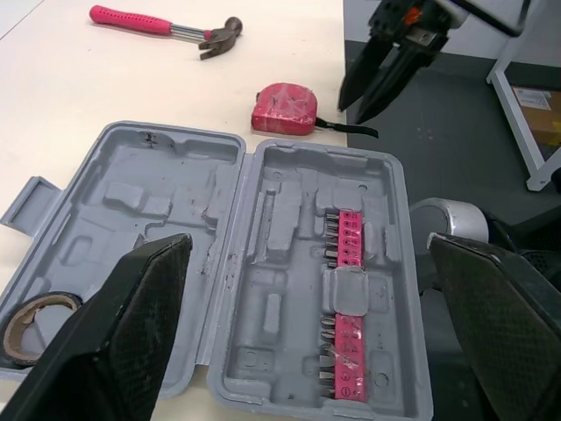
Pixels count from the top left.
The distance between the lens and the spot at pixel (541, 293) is 0.063 m.
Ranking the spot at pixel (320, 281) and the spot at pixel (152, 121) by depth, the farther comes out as the spot at pixel (152, 121).
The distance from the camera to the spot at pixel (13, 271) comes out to 0.228 m.
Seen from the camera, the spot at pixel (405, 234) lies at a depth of 0.241 m.
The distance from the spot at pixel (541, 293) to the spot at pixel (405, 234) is 0.181 m.
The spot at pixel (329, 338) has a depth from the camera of 0.206 m.
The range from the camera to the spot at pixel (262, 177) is 0.270 m.
